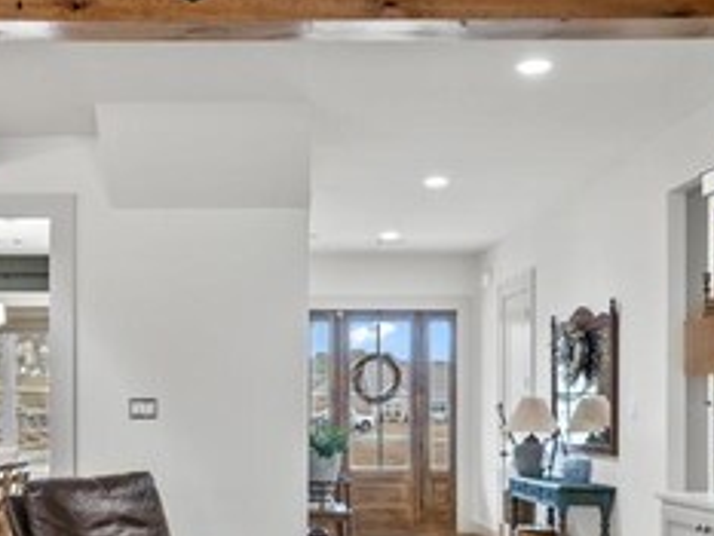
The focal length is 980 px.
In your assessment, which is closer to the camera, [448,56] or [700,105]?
[448,56]

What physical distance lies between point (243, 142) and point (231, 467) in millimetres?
1824

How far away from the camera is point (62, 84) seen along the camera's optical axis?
15.5 feet

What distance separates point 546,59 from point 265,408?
237cm

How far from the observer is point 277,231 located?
572 cm

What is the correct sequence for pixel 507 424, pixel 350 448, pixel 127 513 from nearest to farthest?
pixel 127 513 < pixel 507 424 < pixel 350 448

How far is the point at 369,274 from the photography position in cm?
952

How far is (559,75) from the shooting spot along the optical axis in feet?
16.0

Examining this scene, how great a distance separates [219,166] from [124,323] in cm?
105

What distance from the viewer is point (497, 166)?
6527 mm

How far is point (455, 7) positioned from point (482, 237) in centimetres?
531

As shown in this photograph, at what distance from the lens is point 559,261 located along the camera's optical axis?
7476 millimetres

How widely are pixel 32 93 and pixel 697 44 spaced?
3.05 metres

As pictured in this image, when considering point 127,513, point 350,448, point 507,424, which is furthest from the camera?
point 350,448

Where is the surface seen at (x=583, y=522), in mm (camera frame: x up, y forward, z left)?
(-1752, 6792, -1520)

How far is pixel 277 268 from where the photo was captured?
570 cm

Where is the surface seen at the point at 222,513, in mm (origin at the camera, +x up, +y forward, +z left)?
(-1418, 5484, 782)

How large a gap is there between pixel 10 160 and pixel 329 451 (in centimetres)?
326

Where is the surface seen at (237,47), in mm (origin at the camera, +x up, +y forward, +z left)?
(938, 4352, 536)

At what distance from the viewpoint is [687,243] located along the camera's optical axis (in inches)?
223

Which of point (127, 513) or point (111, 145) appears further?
point (111, 145)

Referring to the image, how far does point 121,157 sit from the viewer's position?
17.3 ft

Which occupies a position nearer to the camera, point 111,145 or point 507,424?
point 111,145
